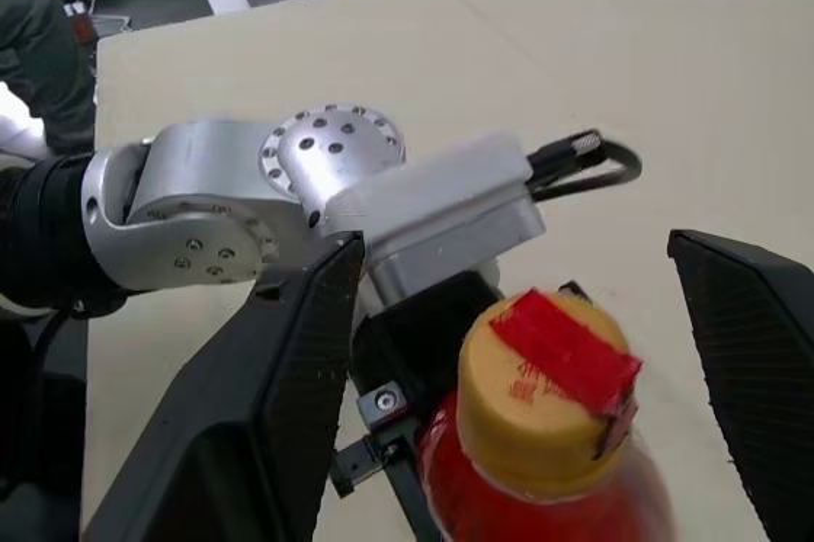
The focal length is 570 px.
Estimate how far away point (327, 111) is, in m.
0.21
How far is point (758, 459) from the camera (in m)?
0.08
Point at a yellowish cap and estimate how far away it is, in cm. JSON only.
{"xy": [531, 436], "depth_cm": 8.6}
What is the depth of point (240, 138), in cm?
20.6
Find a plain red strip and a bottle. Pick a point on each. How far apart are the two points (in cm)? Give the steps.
Plain red strip: pixel (576, 359), depth ≈ 9.2 cm
Bottle: pixel (518, 461), depth ≈ 8.9 cm
Difference across the image ≈ 1.8 cm
Depth difference = 9.2 - 8.9 = 0.3 cm
Total distance = sqrt(difference across the image^2 + depth difference^2) = sqrt(1.8^2 + 0.3^2) = 1.8 cm
